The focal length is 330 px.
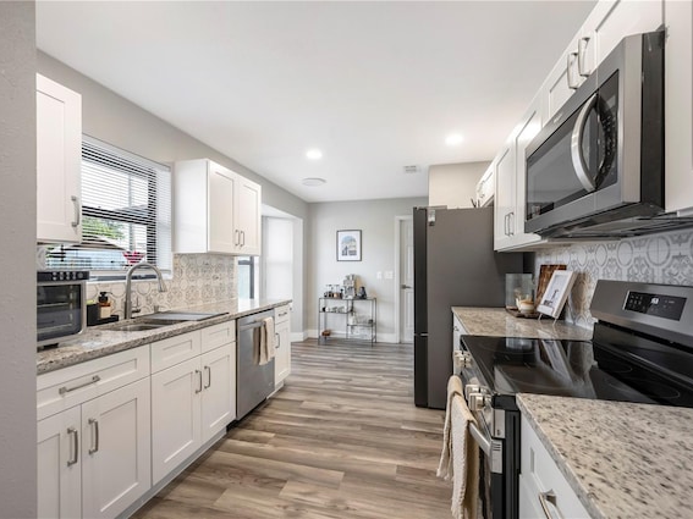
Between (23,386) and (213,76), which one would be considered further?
(213,76)

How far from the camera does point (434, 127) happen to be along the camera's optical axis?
2.74 m

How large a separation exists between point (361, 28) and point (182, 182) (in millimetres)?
1835

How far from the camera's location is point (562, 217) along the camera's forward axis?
1.13 meters

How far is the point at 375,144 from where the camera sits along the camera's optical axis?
312 cm

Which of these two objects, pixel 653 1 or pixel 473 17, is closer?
pixel 653 1

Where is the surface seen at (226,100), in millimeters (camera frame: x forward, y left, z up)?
(2264, 836, 1104)

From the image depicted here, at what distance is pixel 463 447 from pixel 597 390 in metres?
0.40

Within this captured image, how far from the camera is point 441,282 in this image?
9.48 feet

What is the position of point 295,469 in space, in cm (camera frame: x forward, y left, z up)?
(203, 32, -130)

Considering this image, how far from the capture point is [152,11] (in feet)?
4.82

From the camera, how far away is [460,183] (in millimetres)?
3766

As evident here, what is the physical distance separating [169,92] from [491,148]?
2828 mm

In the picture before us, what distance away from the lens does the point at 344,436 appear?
2.43m

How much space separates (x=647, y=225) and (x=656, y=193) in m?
0.37

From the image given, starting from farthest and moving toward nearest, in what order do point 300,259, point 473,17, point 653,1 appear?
point 300,259, point 473,17, point 653,1

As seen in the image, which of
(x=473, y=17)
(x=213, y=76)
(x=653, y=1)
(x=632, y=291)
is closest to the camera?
(x=653, y=1)

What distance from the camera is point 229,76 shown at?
1972mm

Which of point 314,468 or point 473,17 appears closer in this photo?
point 473,17

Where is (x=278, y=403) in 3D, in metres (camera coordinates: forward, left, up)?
(2.99, 0.63, -1.32)

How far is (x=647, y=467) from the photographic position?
0.55 meters

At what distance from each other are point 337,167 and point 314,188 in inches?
40.8

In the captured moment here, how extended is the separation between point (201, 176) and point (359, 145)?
1.46 meters
